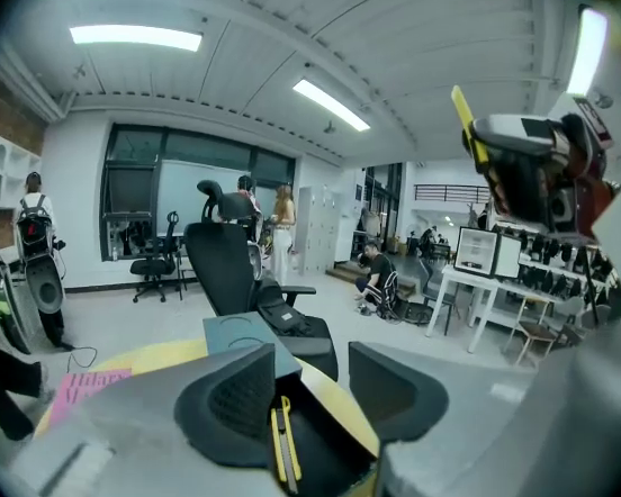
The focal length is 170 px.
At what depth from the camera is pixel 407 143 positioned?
2.366 meters

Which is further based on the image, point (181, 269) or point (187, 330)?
point (181, 269)

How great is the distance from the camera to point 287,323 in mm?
828

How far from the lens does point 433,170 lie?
4.353 metres

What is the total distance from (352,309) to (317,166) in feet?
9.965

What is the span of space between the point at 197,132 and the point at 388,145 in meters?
3.562

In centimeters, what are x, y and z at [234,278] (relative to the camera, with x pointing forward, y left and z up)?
(71.0, 34.0, -13.2)

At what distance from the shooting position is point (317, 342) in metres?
0.515

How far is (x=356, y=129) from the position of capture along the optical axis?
2.615m

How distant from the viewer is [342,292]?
2613mm

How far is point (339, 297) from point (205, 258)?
2164 millimetres

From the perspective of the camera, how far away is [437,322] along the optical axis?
5.889 ft

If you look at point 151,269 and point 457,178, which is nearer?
point 151,269

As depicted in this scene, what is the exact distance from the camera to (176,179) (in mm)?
2279

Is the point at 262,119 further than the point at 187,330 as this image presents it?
Yes

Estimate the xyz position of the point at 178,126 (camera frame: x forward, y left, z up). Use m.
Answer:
(2.021, 2.150, 2.040)

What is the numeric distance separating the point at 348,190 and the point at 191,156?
3.549 m

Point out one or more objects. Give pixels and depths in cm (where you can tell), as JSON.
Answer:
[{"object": "utility knife", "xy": [281, 444]}, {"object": "grey lid", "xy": [241, 331], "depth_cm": 35.3}, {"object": "open black box", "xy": [334, 460]}]
